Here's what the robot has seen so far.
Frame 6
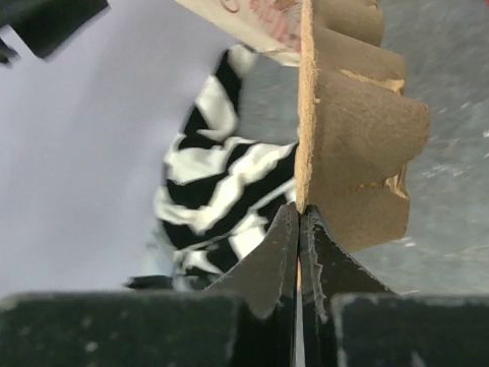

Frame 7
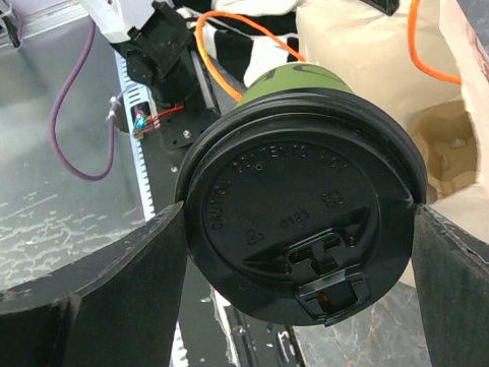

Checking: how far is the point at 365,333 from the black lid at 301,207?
14.4 inches
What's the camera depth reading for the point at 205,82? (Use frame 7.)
26.2 inches
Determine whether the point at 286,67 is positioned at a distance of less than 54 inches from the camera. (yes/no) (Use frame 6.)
yes
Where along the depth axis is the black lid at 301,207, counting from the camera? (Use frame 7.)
5.6 inches
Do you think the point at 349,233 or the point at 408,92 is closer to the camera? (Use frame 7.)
the point at 349,233
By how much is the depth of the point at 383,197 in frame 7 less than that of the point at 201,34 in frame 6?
27.9 inches
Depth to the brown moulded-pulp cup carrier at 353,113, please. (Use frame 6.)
5.3 inches
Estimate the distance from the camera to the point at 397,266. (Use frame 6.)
18.3 inches
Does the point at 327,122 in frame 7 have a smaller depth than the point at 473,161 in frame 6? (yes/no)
yes
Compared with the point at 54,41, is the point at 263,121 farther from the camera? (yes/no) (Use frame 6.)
yes
